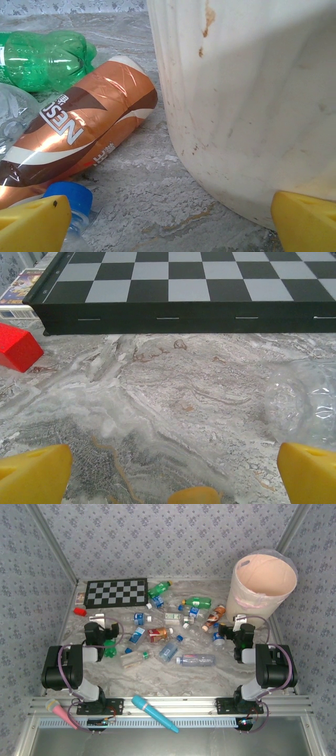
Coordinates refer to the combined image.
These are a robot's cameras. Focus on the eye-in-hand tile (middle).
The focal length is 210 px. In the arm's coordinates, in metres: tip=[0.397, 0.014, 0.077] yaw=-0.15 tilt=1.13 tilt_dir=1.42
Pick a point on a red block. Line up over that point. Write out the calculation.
Red block: at (18, 346)
Spot straight below the gripper: (173, 485)
Gap right in the picture ≈ -0.139 m
Gap up in the picture ≈ 0.105 m
Picture right, in the arm's axes = (cos(yaw), sin(yaw)) = (cos(-0.15), sin(-0.15)) = (0.989, -0.149)
Picture up, in the arm's axes = (-sin(yaw), cos(yaw)) = (0.149, 0.989)
Move = gap right · picture right + gap up · picture up = -0.139 · (0.989, -0.149) + 0.105 · (0.149, 0.989) = (-0.122, 0.125) m
Target = tip + move = (0.397, 0.014) + (-0.122, 0.125) = (0.275, 0.139) m
Length of the move = √((-0.122)² + 0.125²) = 0.175 m
Lined up before the move (within 0.02 m)? 0.175 ≥ 0.02, so no
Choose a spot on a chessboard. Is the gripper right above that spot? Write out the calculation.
Chessboard: at (178, 315)
Spot straight below the gripper: (173, 485)
Gap right in the picture ≈ 0.005 m
Gap up in the picture ≈ 0.146 m
Picture right, in the arm's axes = (cos(yaw), sin(yaw)) = (cos(-0.15), sin(-0.15)) = (0.989, -0.149)
Picture up, in the arm's axes = (-sin(yaw), cos(yaw)) = (0.149, 0.989)
Move = gap right · picture right + gap up · picture up = 0.005 · (0.989, -0.149) + 0.146 · (0.149, 0.989) = (0.027, 0.144) m
Target = tip + move = (0.397, 0.014) + (0.027, 0.144) = (0.424, 0.158) m
Length of the move = √(0.027² + 0.144²) = 0.147 m
Lined up (within 0.02 m)? 0.147 ≥ 0.02, so no
